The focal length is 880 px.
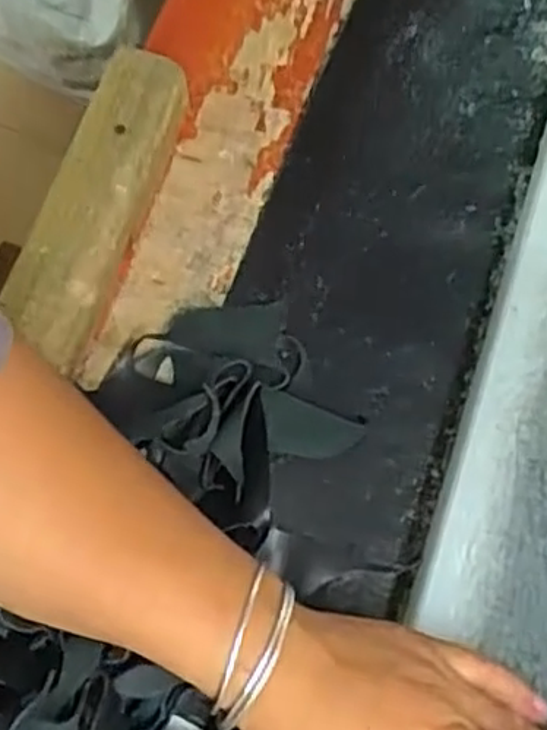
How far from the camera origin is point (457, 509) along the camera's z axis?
42.3 centimetres

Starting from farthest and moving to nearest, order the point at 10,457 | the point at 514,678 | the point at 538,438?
the point at 538,438, the point at 514,678, the point at 10,457

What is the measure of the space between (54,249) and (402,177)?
0.704 feet

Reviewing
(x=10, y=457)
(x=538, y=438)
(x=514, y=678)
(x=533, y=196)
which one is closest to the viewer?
(x=10, y=457)

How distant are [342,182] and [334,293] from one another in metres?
0.068

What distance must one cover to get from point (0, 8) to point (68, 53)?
4.74 inches

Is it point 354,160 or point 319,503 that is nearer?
point 319,503

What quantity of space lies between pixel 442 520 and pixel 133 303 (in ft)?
0.631

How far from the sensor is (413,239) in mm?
509

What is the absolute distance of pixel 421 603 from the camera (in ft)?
1.333

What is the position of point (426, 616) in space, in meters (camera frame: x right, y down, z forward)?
(0.069, 0.114, 0.402)

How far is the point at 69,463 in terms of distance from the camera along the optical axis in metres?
0.344

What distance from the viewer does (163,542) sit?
0.348m

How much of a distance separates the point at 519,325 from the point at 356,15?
221 mm

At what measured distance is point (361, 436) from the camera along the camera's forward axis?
18.36 inches

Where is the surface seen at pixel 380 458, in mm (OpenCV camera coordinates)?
(57, 50, 468)

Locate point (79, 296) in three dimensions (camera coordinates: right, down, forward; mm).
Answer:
(-95, -34, 426)

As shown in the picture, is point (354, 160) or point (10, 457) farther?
point (354, 160)

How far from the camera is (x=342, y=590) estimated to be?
436mm

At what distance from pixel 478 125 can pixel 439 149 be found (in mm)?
33

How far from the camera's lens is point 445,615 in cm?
40.2

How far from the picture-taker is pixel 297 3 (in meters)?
0.528

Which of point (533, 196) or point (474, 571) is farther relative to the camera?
point (533, 196)
